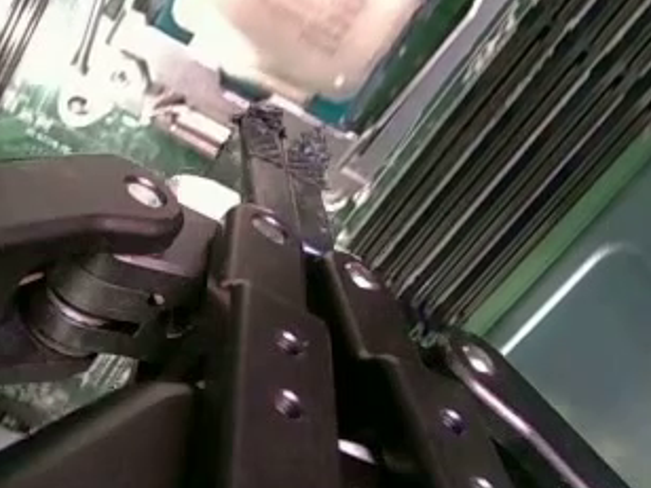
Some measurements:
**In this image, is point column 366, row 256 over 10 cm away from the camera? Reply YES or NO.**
YES.

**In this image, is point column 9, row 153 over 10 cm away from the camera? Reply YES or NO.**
YES.

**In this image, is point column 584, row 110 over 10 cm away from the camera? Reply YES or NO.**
YES.

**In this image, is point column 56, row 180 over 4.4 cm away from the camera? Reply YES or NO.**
YES.

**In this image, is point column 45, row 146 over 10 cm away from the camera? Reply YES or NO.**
YES.

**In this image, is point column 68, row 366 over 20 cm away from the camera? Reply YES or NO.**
NO.

